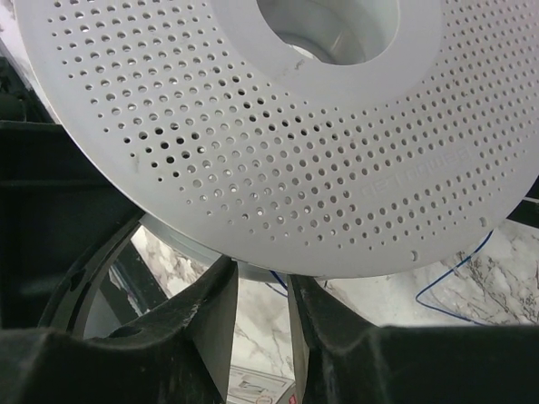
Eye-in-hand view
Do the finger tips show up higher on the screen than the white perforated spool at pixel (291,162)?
no
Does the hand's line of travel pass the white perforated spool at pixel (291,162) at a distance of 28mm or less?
no
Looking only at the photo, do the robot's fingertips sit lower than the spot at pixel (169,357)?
no
